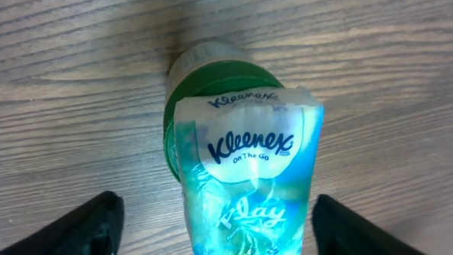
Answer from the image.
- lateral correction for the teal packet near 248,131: Right
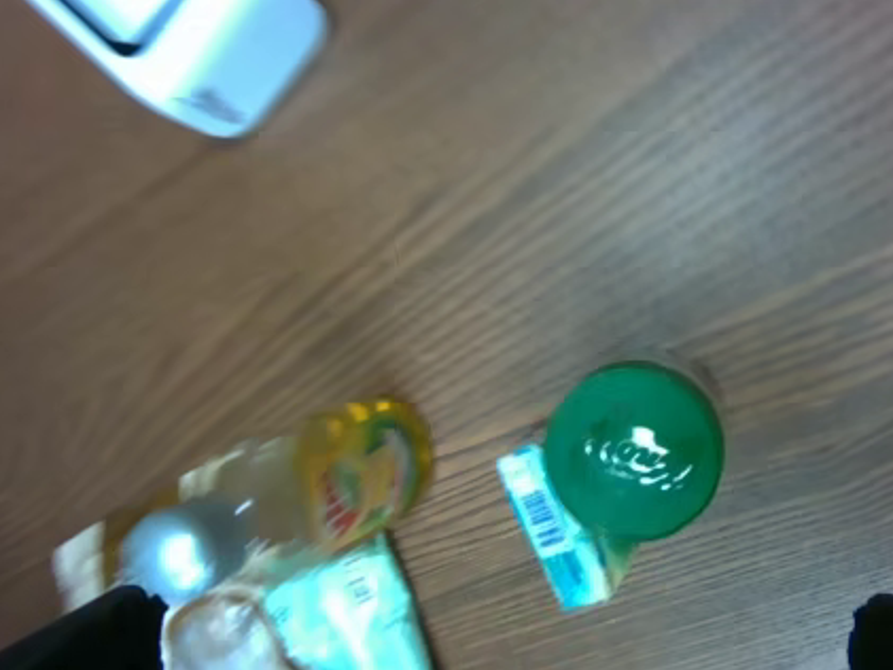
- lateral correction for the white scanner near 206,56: Left
